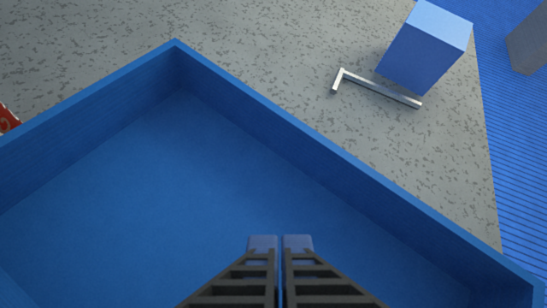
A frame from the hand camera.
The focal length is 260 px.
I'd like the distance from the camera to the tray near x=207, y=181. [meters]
Approximately 0.165m.
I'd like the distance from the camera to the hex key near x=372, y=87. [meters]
Approximately 0.235m.
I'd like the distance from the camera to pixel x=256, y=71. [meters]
Approximately 0.226m.
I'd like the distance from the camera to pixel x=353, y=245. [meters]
Approximately 0.160m.
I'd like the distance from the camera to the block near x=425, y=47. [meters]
Approximately 0.216m.
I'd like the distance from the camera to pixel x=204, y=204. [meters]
Approximately 0.157m.
